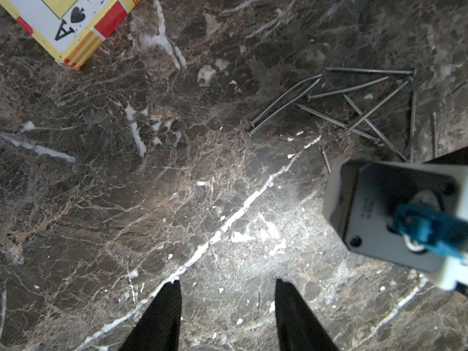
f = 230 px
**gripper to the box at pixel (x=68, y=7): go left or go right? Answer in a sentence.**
Aligning the TCP with the box at pixel (x=68, y=7) requires a shift to the left.

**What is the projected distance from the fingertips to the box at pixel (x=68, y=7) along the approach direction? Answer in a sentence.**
In the gripper's forward direction, the gap from the tips to the box at pixel (x=68, y=7) measures 11.8 cm.

